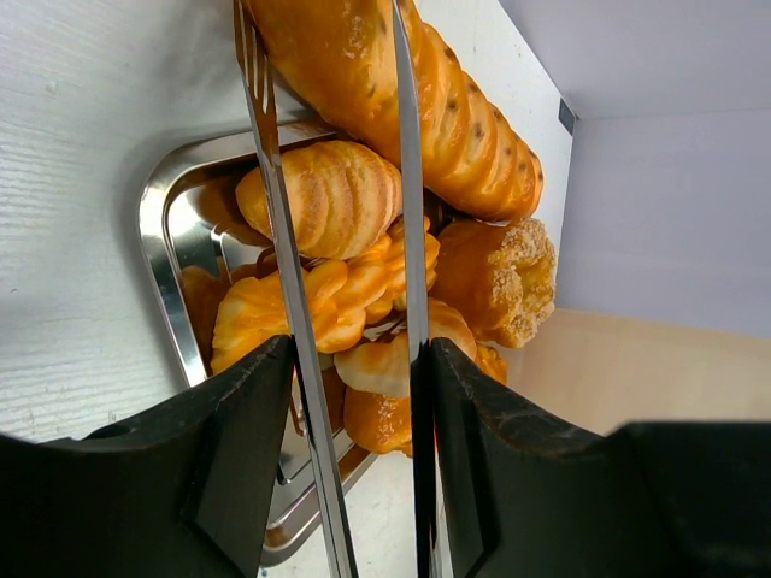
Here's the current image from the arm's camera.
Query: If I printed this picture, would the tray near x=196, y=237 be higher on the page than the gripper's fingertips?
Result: Yes.
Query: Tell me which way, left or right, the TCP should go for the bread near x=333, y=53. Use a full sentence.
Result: Relative to the gripper, the bread near x=333, y=53 is on the left.
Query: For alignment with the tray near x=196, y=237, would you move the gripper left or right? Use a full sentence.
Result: Relative to my fingers, the tray near x=196, y=237 is on my left.
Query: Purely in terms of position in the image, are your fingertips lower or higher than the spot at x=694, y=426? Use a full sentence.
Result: In the image, the fingertips appear higher than the spot at x=694, y=426.
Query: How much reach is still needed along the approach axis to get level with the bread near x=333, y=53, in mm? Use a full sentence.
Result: Looking down the gripper's axis, the fingertips are behind the bread near x=333, y=53 by 146 mm.
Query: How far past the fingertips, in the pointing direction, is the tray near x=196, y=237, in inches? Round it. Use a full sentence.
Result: The forward offset of the tray near x=196, y=237 from the gripper's fingertips along the tool axis is 3 in.
